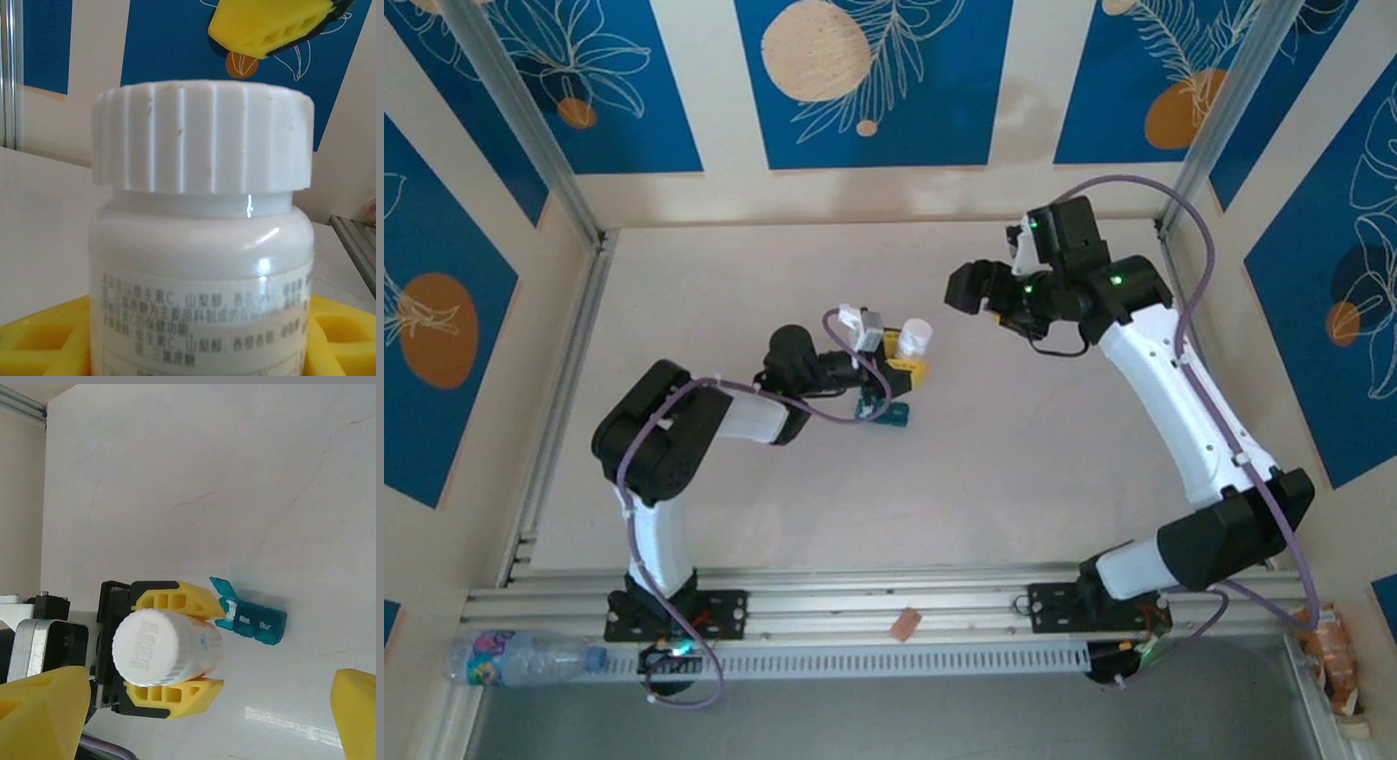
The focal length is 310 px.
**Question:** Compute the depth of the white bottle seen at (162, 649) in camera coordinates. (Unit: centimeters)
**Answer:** Roughly 15.9 centimeters.

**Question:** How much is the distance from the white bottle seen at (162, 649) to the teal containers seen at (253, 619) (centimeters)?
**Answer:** Roughly 22.1 centimeters.

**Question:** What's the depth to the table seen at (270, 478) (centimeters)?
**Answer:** Roughly 37.7 centimeters.

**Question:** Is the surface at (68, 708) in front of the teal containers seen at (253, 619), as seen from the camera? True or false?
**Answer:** True.

